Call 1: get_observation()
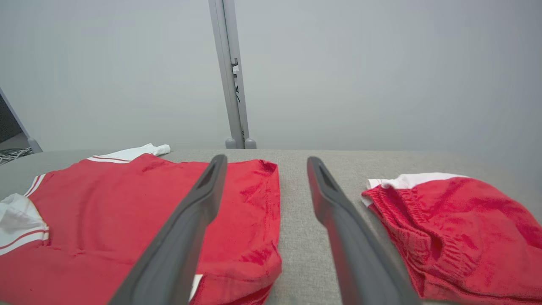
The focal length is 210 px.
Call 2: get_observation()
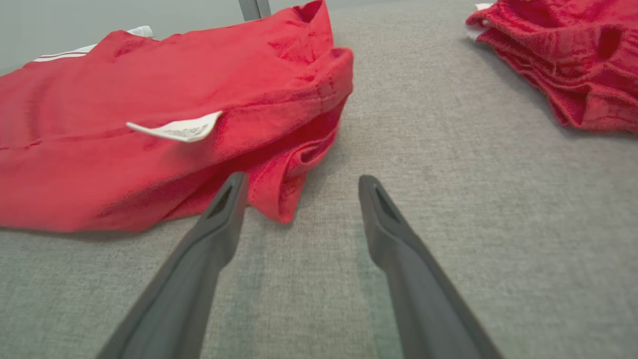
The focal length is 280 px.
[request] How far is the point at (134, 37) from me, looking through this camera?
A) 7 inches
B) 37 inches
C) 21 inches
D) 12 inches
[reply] D
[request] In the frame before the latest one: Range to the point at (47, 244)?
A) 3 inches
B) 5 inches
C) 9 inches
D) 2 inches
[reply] C
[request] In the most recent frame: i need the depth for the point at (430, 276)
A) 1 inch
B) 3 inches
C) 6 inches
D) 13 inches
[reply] B
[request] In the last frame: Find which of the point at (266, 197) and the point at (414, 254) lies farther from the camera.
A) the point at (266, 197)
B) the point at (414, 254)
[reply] A
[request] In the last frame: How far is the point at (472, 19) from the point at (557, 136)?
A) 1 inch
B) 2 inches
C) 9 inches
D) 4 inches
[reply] D
